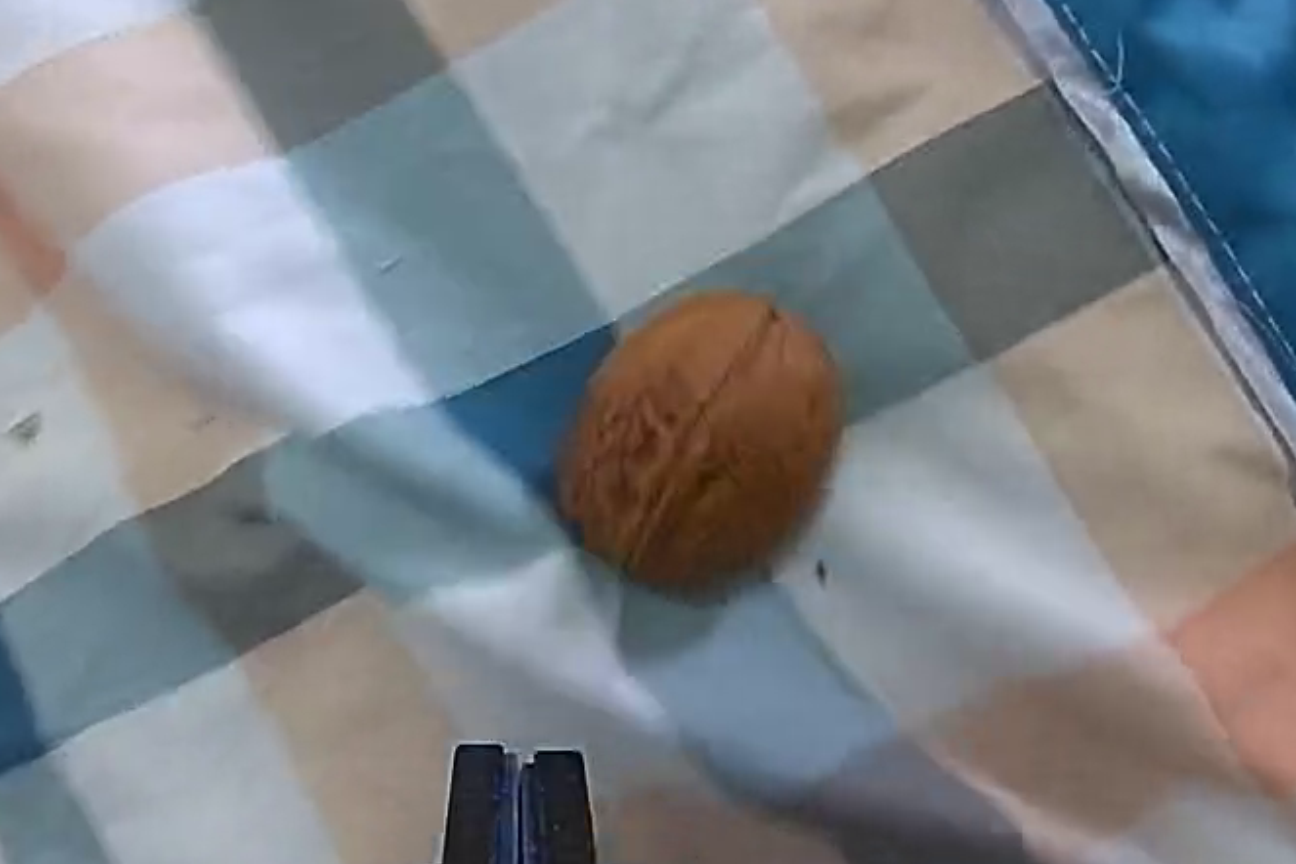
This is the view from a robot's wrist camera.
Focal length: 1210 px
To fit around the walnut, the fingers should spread 3.4 centimeters.
